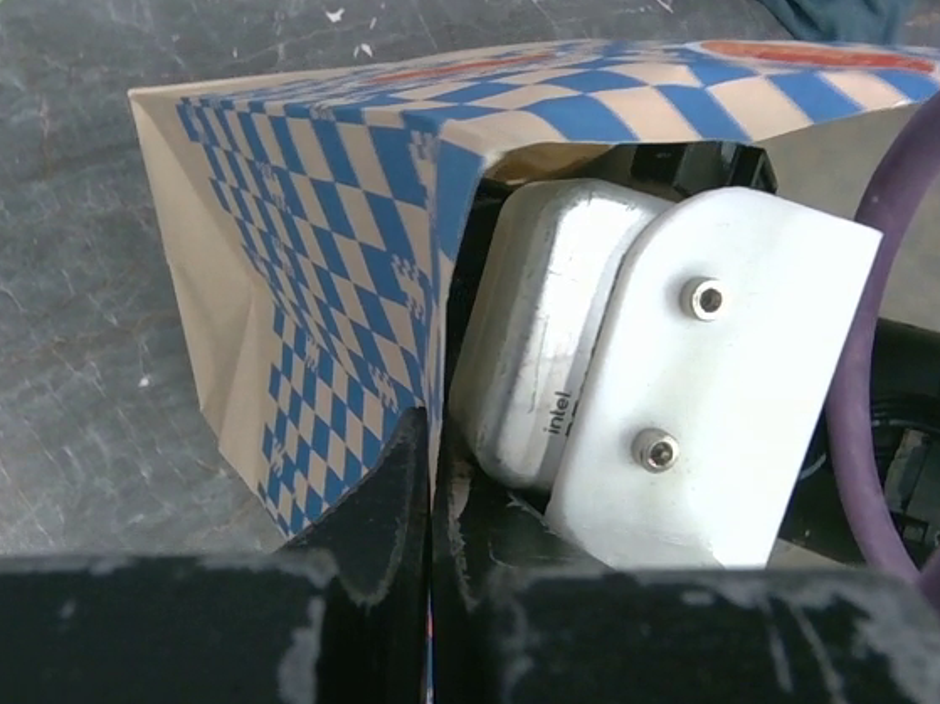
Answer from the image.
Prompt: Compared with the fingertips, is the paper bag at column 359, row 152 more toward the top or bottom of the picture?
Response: top

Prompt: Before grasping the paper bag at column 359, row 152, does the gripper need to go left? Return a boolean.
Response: true

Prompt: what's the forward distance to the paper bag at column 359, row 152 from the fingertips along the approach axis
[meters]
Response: 0.019

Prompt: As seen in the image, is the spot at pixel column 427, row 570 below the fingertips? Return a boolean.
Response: true

